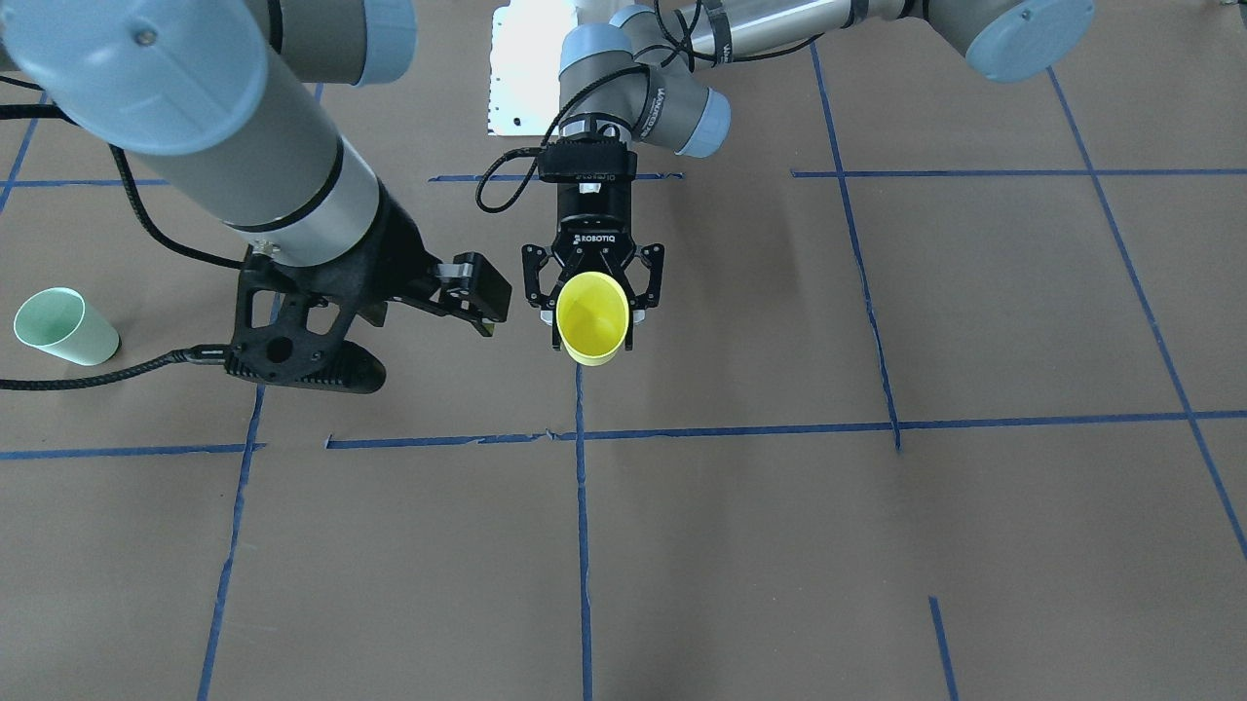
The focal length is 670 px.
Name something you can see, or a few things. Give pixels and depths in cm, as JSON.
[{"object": "green plastic cup", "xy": [66, 324], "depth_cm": 82.1}]
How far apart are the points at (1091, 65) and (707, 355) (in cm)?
87.2
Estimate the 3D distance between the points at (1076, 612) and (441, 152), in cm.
102.2
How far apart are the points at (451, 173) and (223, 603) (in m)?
0.62
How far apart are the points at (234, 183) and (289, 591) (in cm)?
60.5
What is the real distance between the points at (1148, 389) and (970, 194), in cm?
35.9
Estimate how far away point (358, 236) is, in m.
0.36
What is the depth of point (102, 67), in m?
0.23
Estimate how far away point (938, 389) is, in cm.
87.9
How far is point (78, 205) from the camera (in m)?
0.93
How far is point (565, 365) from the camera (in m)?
0.87
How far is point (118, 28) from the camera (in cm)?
22.7
